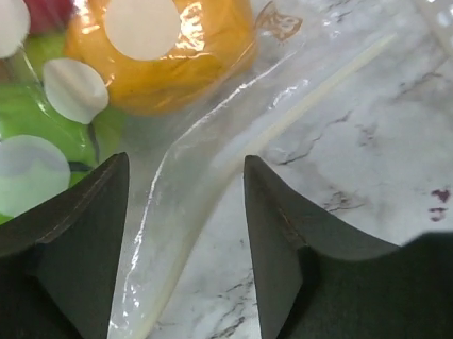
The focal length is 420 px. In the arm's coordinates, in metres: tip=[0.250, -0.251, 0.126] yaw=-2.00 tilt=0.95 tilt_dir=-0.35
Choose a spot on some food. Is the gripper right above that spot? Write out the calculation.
Food: at (162, 36)
Spot straight below the gripper: (211, 155)
Error right in the picture: about -0.010 m
Error up in the picture: about 0.049 m
Picture right, in the arm's axes = (cos(yaw), sin(yaw)) = (cos(-2.00), sin(-2.00)) = (-0.416, -0.909)
Picture up, in the arm's axes = (-sin(yaw), cos(yaw)) = (0.909, -0.416)
Move = error right * picture right + error up * picture up = -0.010 * (-0.416, -0.909) + 0.049 * (0.909, -0.416) = (0.049, -0.011) m
Target = tip + move = (0.250, -0.251) + (0.049, -0.011) = (0.299, -0.262) m
Distance to move = sqrt(0.049^2 + (-0.011)^2) = 0.050 m
Lined up (within 0.02 m)? 0.050 >= 0.02, so no
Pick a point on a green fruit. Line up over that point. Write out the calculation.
Green fruit: at (22, 153)
Spot straight below the gripper: (211, 155)
Error right in the picture: about -0.055 m
Error up in the picture: about 0.005 m
Picture right, in the arm's axes = (cos(yaw), sin(yaw)) = (cos(-2.00), sin(-2.00)) = (-0.416, -0.909)
Picture up, in the arm's axes = (-sin(yaw), cos(yaw)) = (0.909, -0.416)
Move = error right * picture right + error up * picture up = -0.055 * (-0.416, -0.909) + 0.005 * (0.909, -0.416) = (0.027, 0.048) m
Target = tip + move = (0.250, -0.251) + (0.027, 0.048) = (0.277, -0.203) m
Distance to move = sqrt(0.027^2 + 0.048^2) = 0.055 m
Lined up to begin with (within 0.02 m)? 0.055 >= 0.02, so no
